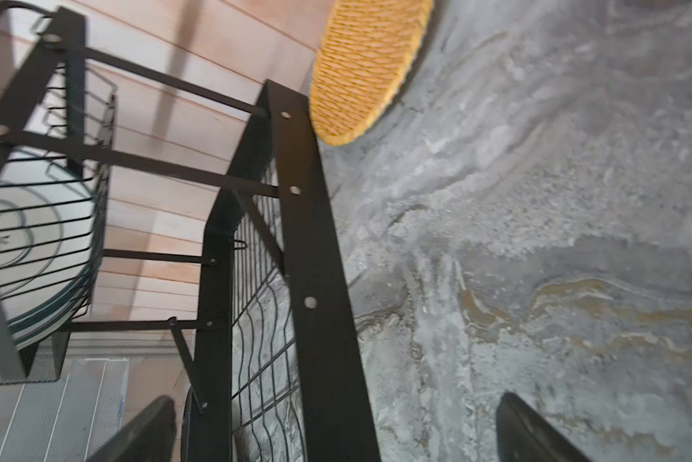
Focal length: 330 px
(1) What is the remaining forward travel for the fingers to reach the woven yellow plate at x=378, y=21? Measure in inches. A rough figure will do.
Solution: 11 inches more.
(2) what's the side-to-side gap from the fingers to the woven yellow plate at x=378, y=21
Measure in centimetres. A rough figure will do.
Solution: 4 centimetres right, roughly.
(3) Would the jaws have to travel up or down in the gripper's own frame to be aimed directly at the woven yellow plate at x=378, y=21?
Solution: The gripper should go up.
